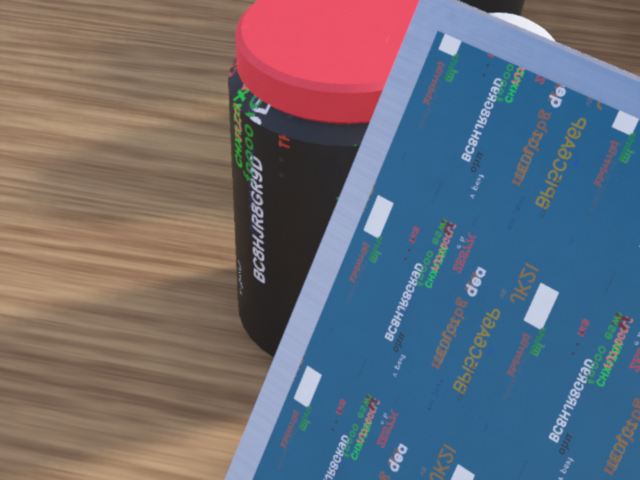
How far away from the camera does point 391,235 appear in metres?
0.34

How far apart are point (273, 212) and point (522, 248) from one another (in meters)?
0.13

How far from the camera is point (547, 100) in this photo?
311 mm

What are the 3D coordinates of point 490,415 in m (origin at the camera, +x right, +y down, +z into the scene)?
(0.044, 0.045, 0.318)

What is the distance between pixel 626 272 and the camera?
0.980 feet

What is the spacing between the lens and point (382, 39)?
0.41 meters

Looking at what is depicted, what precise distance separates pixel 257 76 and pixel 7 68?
0.906ft

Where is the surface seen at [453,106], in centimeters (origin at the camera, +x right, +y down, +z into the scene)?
(3.5, -3.5, 32.5)

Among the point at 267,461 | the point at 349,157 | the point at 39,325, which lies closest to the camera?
the point at 267,461

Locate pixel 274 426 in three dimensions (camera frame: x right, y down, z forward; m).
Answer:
(-0.013, 0.053, 0.356)

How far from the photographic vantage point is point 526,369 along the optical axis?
31.3 cm

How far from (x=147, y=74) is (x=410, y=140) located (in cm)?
32.6

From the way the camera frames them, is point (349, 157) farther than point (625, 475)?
Yes

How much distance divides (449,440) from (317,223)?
116 millimetres

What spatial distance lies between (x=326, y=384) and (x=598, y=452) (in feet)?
0.26

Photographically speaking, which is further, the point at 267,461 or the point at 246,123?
the point at 246,123

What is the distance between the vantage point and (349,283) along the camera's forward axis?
0.34 m

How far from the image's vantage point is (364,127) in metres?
0.40

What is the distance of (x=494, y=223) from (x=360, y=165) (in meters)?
0.04

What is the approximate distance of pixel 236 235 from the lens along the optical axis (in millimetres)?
460

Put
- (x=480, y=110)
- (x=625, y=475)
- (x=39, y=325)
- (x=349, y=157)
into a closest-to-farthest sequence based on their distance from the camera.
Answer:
(x=625, y=475) → (x=480, y=110) → (x=349, y=157) → (x=39, y=325)

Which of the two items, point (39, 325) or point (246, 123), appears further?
point (39, 325)

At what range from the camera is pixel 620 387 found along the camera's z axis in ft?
0.98
